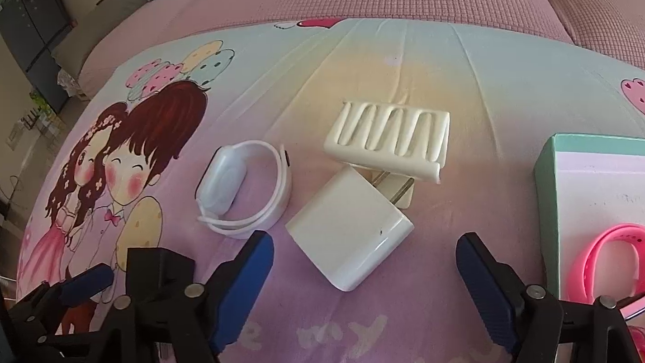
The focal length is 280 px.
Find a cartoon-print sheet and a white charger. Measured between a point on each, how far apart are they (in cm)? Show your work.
Cartoon-print sheet: pixel (398, 350), depth ≈ 10.1 cm
White charger: pixel (348, 227), depth ≈ 11.1 cm
Gap across the image ≈ 6.1 cm
Depth gap = 11.1 − 10.1 = 1.0 cm
Straight-line distance = √(gap across the image² + depth gap²) = √(6.1² + 1.0²) = 6.2 cm
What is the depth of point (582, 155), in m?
0.113
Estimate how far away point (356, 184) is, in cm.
11.7
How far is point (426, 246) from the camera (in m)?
0.126
